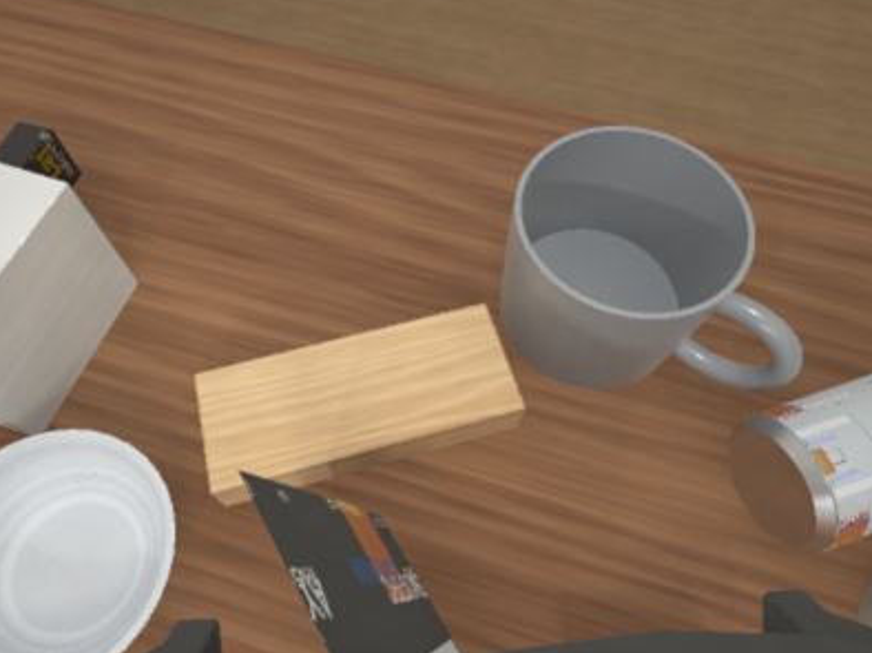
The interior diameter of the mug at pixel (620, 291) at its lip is 8.5 cm.
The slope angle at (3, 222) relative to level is 0 degrees.
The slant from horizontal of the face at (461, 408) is 1 degree.
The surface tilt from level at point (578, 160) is 88 degrees.
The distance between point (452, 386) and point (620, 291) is 9.9 cm.
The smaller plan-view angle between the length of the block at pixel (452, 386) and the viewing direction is 69 degrees.
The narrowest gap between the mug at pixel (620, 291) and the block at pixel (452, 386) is 1.0 cm.
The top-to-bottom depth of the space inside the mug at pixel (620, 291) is 6.4 cm.
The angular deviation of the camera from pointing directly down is 28 degrees.
